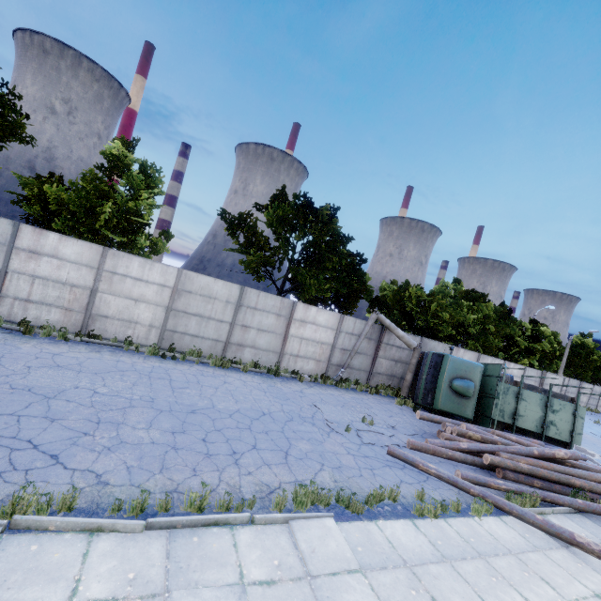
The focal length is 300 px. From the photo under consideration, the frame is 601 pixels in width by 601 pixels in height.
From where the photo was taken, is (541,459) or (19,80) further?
(19,80)

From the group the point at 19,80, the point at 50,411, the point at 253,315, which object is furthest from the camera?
the point at 19,80

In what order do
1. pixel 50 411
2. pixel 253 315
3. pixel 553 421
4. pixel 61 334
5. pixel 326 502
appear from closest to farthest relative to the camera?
pixel 326 502, pixel 50 411, pixel 61 334, pixel 253 315, pixel 553 421

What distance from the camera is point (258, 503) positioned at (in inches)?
225

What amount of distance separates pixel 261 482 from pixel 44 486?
371cm

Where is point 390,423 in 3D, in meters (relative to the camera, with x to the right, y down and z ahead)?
(3.72, 5.08, 12.46)

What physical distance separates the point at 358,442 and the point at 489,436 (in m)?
5.82

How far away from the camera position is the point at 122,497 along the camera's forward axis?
496cm

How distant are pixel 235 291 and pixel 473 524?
38.5 ft

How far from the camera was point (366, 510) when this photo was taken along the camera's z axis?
6.45 metres

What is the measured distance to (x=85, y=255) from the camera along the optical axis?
12.0 metres

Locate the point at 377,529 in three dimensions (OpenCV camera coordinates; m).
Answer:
(1.52, 4.54, 5.96)

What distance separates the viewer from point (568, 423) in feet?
52.1

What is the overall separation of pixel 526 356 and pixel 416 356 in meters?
17.1

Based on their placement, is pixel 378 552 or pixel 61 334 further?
pixel 61 334

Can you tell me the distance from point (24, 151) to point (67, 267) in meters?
81.9

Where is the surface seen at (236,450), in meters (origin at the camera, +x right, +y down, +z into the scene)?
(-1.56, 3.63, 7.28)

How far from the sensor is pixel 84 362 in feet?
32.0

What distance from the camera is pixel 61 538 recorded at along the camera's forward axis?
4.02 m

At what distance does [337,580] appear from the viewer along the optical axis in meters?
4.58

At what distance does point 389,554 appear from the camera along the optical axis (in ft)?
17.7

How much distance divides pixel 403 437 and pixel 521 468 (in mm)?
3797

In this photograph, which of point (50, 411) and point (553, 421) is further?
point (553, 421)
